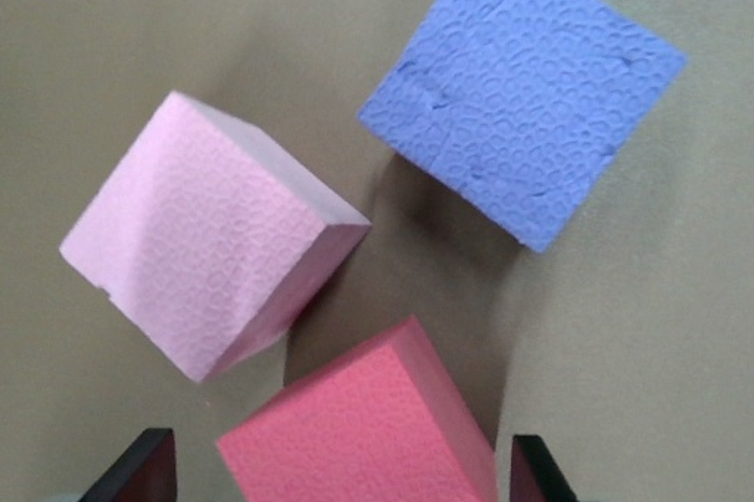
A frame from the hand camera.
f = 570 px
If the photo is rotated 180 degrees, on which side of the loose red block @ (360, 479) does the purple block @ (523, 87) appear, right or left?

Left.

Suppose the purple block @ (523, 87) is moved to where the loose pink block @ (206, 234) now sits. Which way does it go in the image, right or left?

Left.

From the camera's view, would pushing the loose red block @ (360, 479) on its left side make it slide toward the loose pink block @ (206, 234)?

No.

